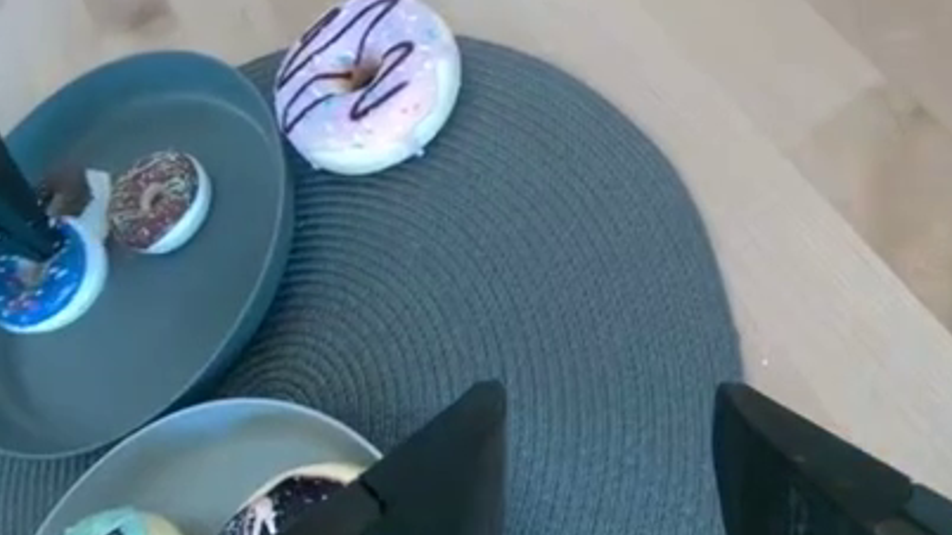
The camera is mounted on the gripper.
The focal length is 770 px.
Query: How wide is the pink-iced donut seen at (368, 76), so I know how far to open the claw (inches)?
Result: Roughly 3.2 in.
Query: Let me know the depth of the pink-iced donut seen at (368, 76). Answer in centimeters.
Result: Roughly 31.6 cm.
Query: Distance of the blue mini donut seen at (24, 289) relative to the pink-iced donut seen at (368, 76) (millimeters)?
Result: Roughly 160 mm.
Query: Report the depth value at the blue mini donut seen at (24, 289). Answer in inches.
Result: Roughly 11.8 in.
